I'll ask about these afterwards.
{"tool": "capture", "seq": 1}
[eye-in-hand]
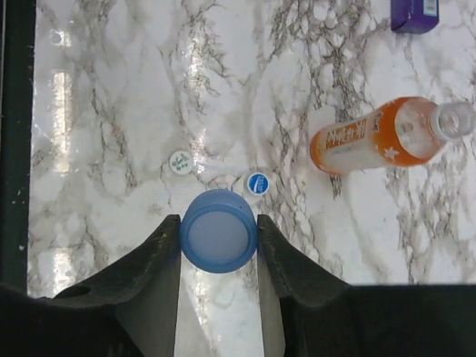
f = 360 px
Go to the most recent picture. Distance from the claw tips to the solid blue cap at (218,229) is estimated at 0.3 inches.
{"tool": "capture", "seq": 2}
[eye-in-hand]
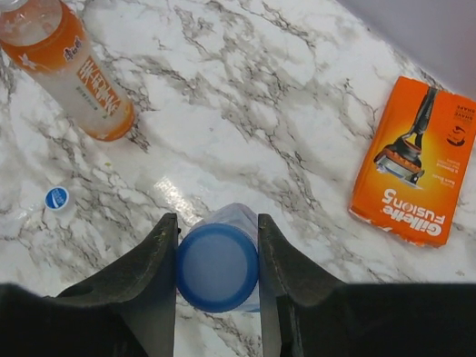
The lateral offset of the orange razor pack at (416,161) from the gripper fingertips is 8.1 inches to the right.
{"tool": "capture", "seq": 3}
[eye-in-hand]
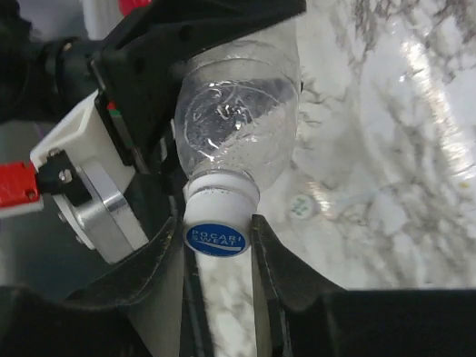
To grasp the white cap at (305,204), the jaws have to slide right.
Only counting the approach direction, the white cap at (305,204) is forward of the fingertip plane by 6.4 inches.
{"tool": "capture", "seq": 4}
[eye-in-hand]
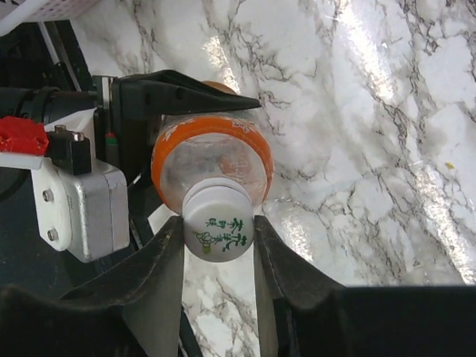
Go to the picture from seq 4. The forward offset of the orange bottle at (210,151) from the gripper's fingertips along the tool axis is 1.8 inches.
